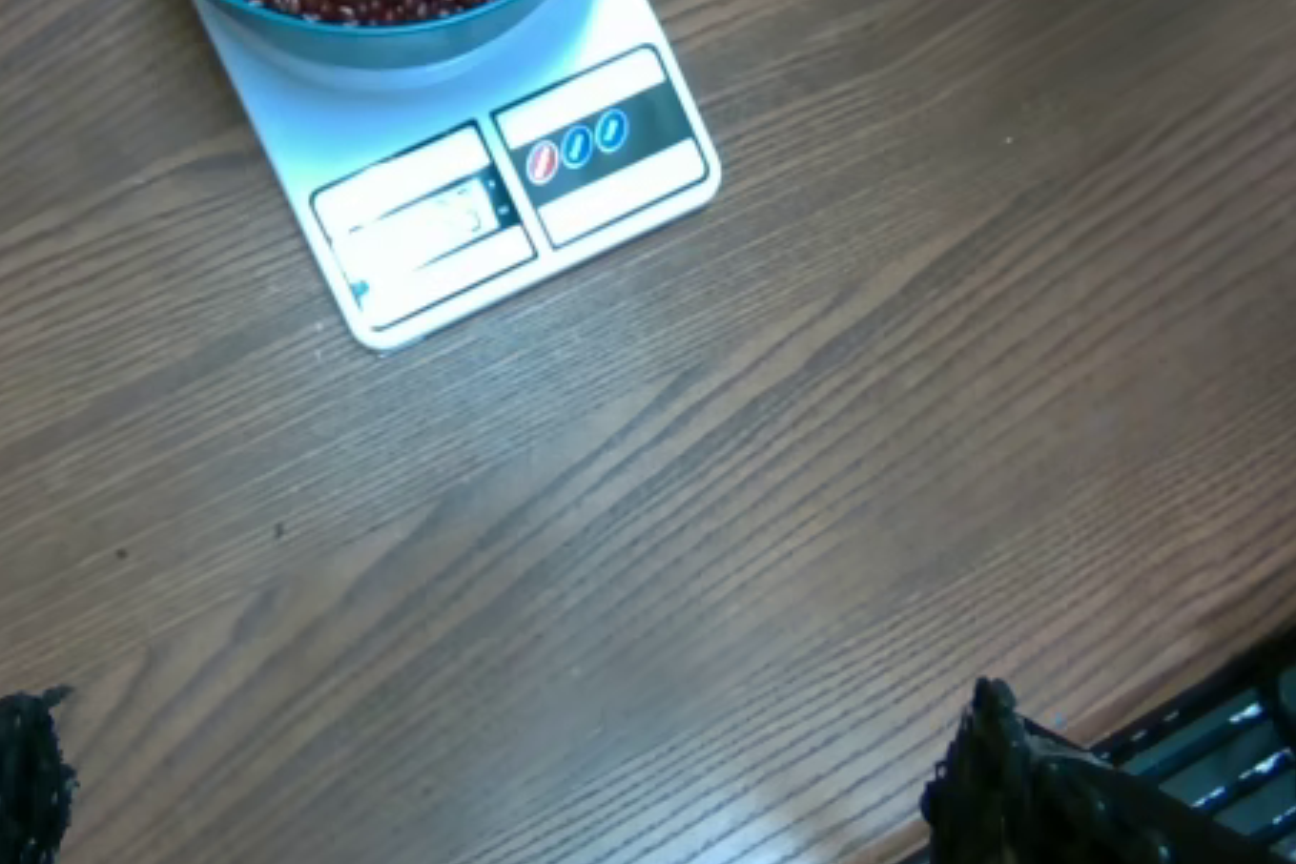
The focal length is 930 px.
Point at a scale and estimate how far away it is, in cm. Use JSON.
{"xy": [476, 167], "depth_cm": 34.0}
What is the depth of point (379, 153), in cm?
33.6
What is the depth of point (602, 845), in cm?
34.5
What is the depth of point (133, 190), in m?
0.35
